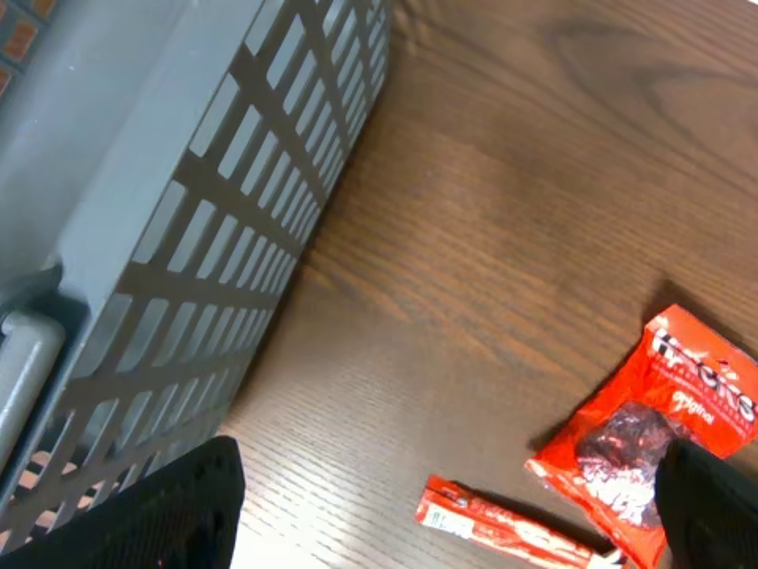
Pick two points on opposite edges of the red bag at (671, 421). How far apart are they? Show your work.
Real span ≈ 15.4 cm
Opposite edges: (589, 516), (735, 348)
Apparent span = √((735 − 589)² + (516 − 348)²) = 223 px
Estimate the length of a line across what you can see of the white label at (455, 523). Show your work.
Real span ≈ 3.3 cm
Opposite edges: (427, 514), (472, 529)
Apparent span = √((472 − 427)² + (529 − 514)²) = 47 px
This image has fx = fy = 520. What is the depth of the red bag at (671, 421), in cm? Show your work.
Depth = focal length × real span / apparent span = 520 × 15.4 / 223 = 35.9 cm
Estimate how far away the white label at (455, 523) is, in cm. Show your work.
Depth = focal length × real span / apparent span = 520 × 3.3 / 47 = 36.5 cm
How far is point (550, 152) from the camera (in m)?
0.40
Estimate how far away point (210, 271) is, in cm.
19.7
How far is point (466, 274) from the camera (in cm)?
38.5
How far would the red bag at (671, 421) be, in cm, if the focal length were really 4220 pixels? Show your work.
Depth = focal length × real span / apparent span = 4220 × 15.4 / 223 = 291.4 cm
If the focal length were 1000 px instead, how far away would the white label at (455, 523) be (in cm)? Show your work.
Depth = focal length × real span / apparent span = 1000 × 3.3 / 47 = 70.2 cm
